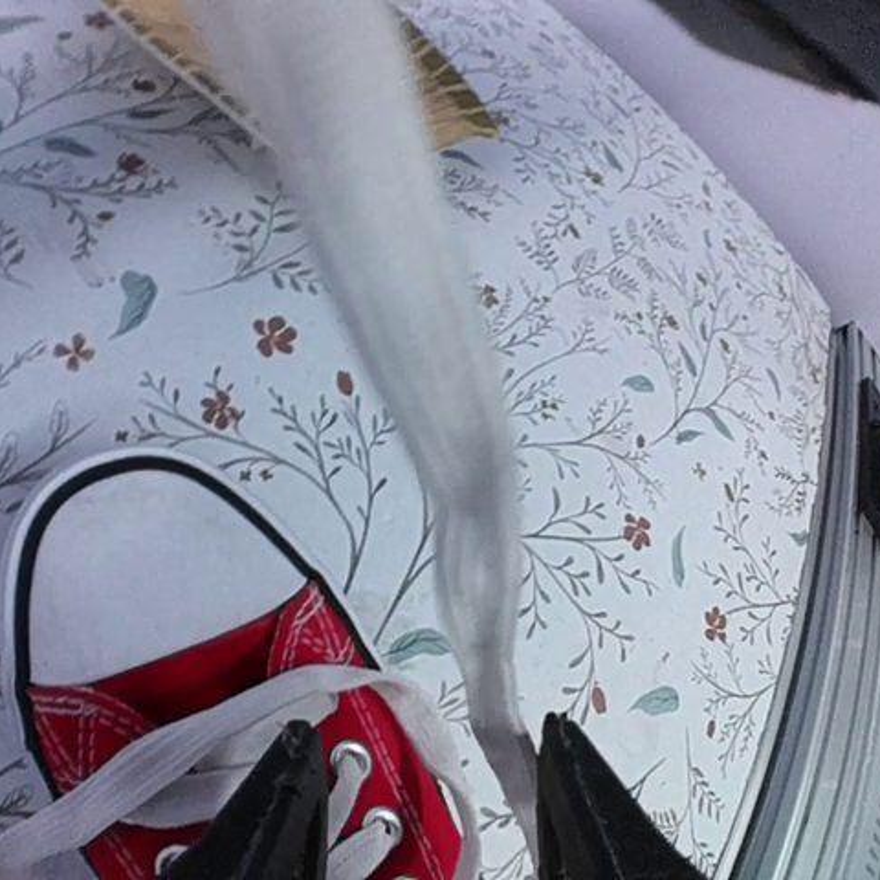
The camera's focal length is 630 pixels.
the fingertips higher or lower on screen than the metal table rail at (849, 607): lower
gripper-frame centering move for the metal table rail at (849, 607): 27 cm right, 16 cm down
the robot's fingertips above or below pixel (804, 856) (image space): above
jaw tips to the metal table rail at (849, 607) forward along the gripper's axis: 19 cm
